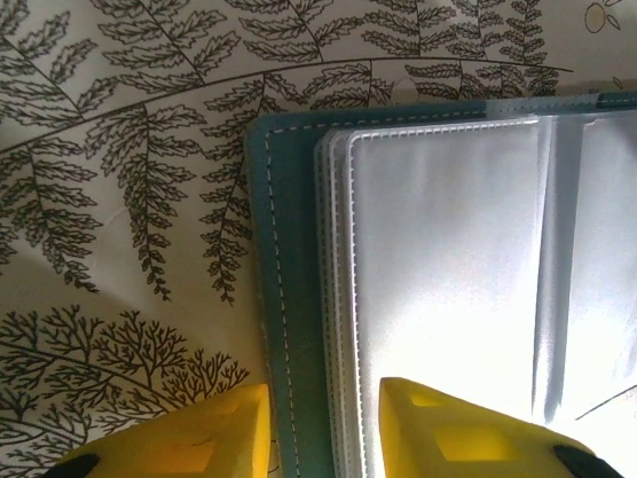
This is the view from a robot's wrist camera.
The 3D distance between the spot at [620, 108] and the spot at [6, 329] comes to 15.9 cm.
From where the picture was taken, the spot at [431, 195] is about 9.5 cm away.
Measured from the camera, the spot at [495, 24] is 10.8 cm away.
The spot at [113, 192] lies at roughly 7.8 cm from the camera.
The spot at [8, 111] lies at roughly 6.9 cm from the camera.
